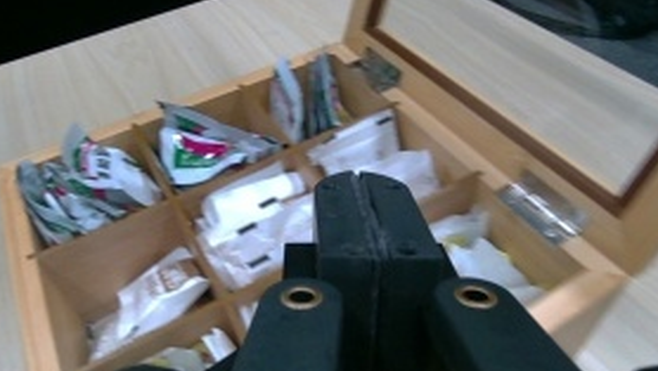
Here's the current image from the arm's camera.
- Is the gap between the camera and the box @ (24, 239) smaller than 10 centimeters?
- no
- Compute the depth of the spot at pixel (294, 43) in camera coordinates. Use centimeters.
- roughly 49.7 centimeters
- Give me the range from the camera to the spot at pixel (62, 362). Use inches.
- roughly 8.1 inches
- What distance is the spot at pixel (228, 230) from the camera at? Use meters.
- roughly 0.254 meters
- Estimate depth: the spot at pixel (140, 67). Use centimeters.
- roughly 47.9 centimeters
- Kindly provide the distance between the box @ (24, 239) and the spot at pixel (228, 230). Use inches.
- roughly 3.8 inches
